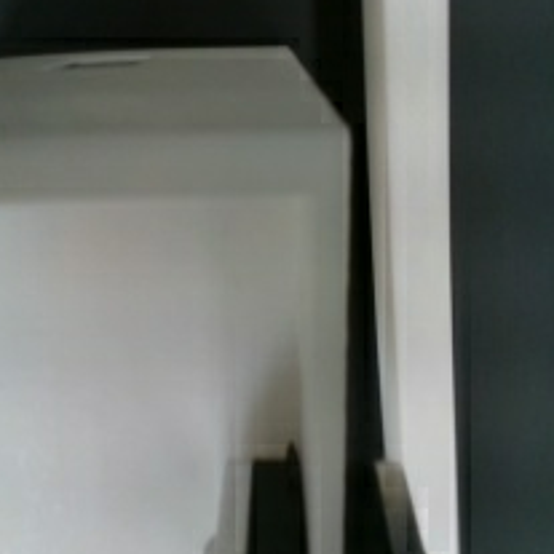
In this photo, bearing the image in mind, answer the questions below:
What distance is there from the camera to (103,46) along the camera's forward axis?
158 millimetres

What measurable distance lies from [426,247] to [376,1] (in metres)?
0.050

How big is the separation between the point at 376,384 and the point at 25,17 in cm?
16.1

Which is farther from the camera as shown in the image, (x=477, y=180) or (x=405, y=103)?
(x=477, y=180)

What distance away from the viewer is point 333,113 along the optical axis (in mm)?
166

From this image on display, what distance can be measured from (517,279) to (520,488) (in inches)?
2.37

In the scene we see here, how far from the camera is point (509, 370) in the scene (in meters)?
0.191

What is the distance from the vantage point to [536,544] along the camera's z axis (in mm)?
207

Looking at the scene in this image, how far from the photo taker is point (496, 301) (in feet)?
0.606

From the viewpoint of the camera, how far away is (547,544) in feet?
0.681

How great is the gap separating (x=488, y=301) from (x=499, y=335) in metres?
0.011

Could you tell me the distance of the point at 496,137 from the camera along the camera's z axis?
6.75 inches

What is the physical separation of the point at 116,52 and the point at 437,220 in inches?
4.78

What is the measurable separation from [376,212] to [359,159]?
0.054 ft

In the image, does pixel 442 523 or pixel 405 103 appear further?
pixel 442 523

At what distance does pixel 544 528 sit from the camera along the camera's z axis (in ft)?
0.676

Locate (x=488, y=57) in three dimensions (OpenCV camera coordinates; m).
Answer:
(0.083, -0.049, 0.166)

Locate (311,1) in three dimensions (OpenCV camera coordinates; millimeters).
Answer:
(13, -59, 159)

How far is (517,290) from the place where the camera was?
0.184 m

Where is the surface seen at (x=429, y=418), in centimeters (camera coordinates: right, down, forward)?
(5.8, 3.0, 16.0)
